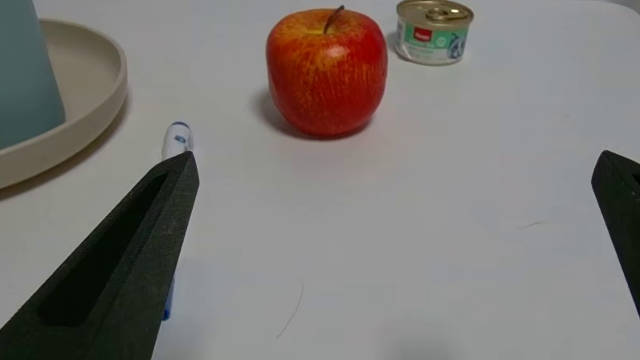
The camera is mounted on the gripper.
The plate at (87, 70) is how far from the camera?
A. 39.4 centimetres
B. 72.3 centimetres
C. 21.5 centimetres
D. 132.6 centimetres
A
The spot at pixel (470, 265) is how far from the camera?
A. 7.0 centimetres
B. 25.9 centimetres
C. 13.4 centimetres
B
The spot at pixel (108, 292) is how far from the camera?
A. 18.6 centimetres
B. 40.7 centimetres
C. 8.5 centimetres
C
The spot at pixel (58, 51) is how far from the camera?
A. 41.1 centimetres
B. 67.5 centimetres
A
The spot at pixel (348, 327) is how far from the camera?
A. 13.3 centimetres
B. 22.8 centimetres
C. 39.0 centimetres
B
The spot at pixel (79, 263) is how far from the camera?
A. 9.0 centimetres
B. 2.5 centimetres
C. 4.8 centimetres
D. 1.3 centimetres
A
